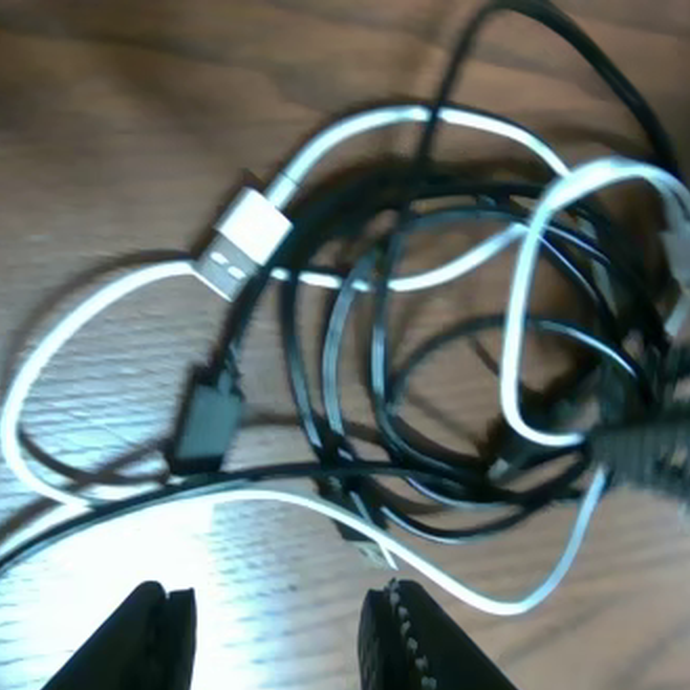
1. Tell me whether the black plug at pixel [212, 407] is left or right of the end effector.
Left
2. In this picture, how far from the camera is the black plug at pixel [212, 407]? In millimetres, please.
184 mm
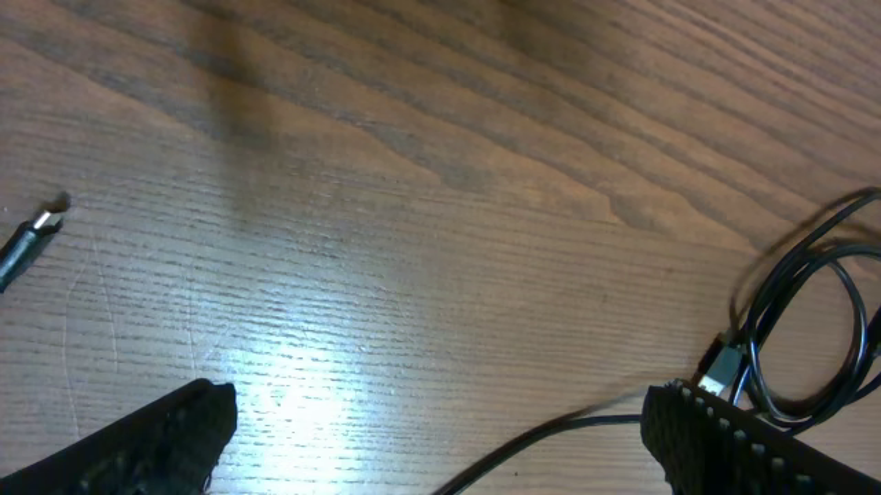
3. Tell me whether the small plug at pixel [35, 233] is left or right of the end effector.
Left
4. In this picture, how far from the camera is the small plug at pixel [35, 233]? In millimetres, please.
139 mm
